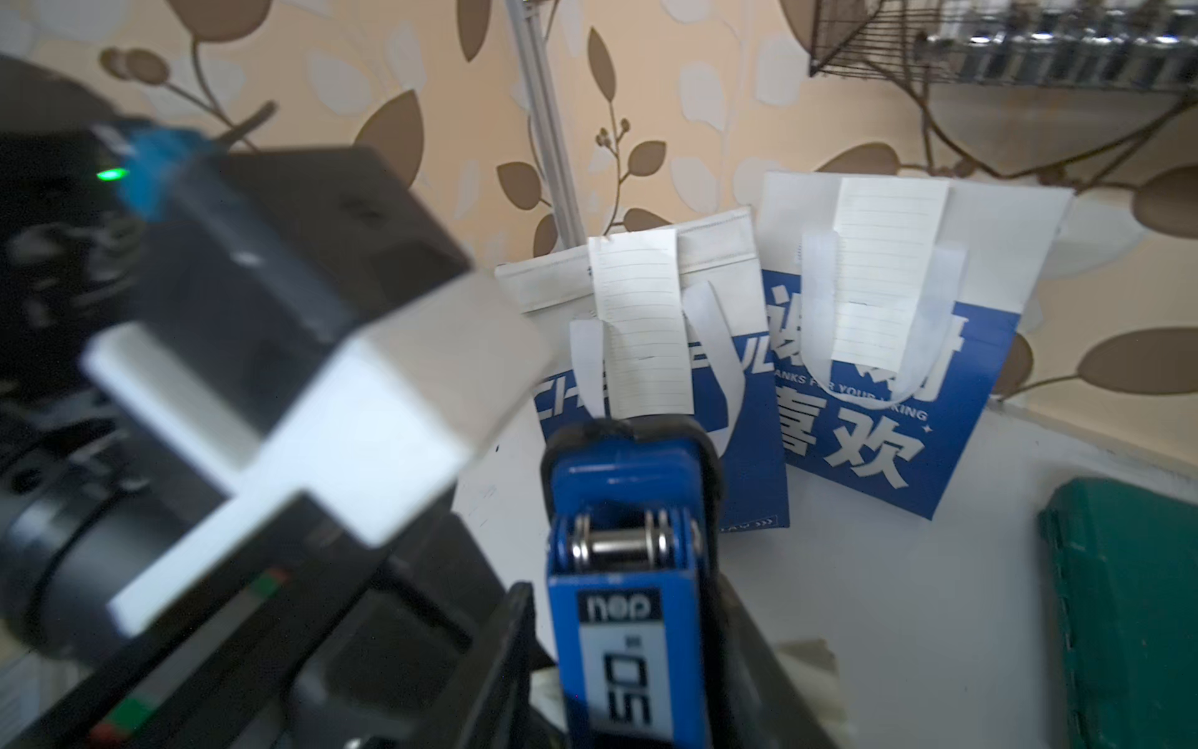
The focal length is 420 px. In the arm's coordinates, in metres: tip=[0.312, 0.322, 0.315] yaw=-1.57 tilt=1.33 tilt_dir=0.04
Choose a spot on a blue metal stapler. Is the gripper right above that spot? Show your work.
Blue metal stapler: pixel (626, 616)
Going straight down, the gripper lands at: (611, 606)
Offset right in the image ≈ 0.006 m
Offset up in the image ≈ -0.011 m
Image right, in the arm's axes = (cos(yaw), sin(yaw)) = (cos(-1.57), sin(-1.57)) = (0.001, -1.000)
Image up, in the arm's axes = (-sin(yaw), cos(yaw)) = (1.000, 0.001)
Move = offset right * image right + offset up * image up = 0.006 * (0.001, -1.000) + (-0.011) * (1.000, 0.001) = (-0.011, -0.006) m
Goal = tip + move = (0.312, 0.322) + (-0.011, -0.006) = (0.301, 0.316) m
Length of the move = sqrt((-0.011)^2 + (-0.006)^2) = 0.013 m
Lined up (within 0.02 m)? 0.013 < 0.02, so yes
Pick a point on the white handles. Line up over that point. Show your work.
White handles: pixel (817, 291)
Going straight down, the gripper lands at: (611, 606)
Offset right in the image ≈ 0.157 m
Offset up in the image ≈ 0.271 m
Image right, in the arm's axes = (cos(yaw), sin(yaw)) = (cos(-1.57), sin(-1.57)) = (0.001, -1.000)
Image up, in the arm's axes = (-sin(yaw), cos(yaw)) = (1.000, 0.001)
Move = offset right * image right + offset up * image up = 0.157 * (0.001, -1.000) + 0.271 * (1.000, 0.001) = (0.271, -0.157) m
Goal = tip + move = (0.312, 0.322) + (0.271, -0.157) = (0.583, 0.165) m
Length of the move = sqrt(0.271^2 + (-0.157)^2) = 0.313 m
Already lined up (within 0.02 m)? 0.313 >= 0.02, so no
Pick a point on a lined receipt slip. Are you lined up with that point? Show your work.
Lined receipt slip: pixel (885, 273)
Going straight down, the gripper lands at: (611, 606)
Offset right in the image ≈ 0.205 m
Offset up in the image ≈ 0.264 m
Image right, in the arm's axes = (cos(yaw), sin(yaw)) = (cos(-1.57), sin(-1.57)) = (0.001, -1.000)
Image up, in the arm's axes = (-sin(yaw), cos(yaw)) = (1.000, 0.001)
Move = offset right * image right + offset up * image up = 0.205 * (0.001, -1.000) + 0.264 * (1.000, 0.001) = (0.264, -0.205) m
Goal = tip + move = (0.312, 0.322) + (0.264, -0.205) = (0.576, 0.117) m
Length of the move = sqrt(0.264^2 + (-0.205)^2) = 0.334 m
Lined up (within 0.02 m)? 0.334 >= 0.02, so no
